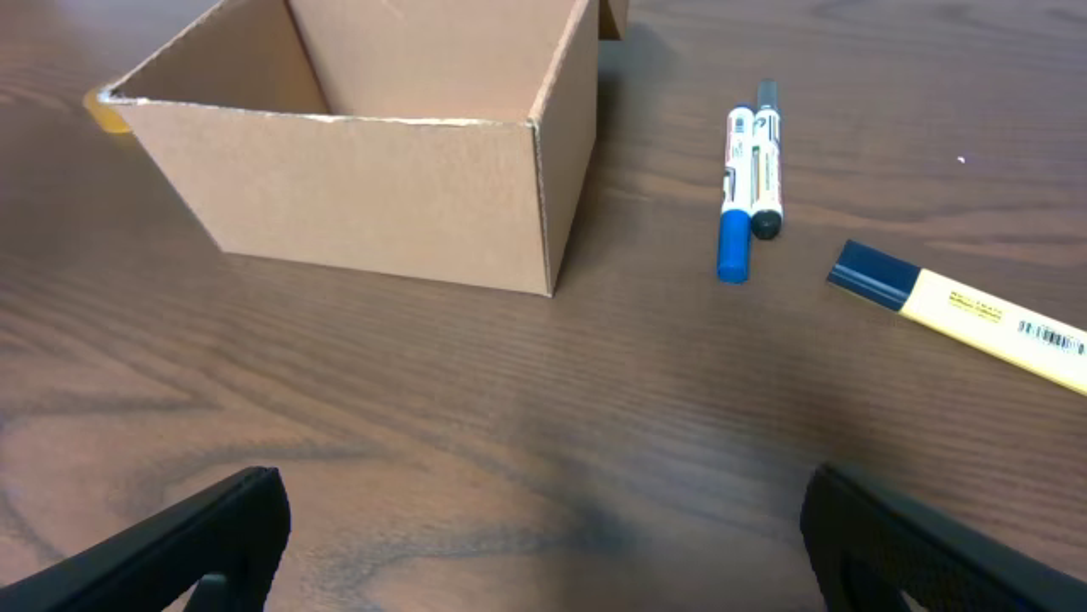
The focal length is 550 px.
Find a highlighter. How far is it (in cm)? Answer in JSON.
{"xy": [1021, 337], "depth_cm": 22.6}
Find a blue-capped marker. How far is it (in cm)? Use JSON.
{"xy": [734, 247], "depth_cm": 26.7}
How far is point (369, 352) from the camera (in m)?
0.26
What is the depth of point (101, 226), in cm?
33.2
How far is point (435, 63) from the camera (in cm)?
34.0
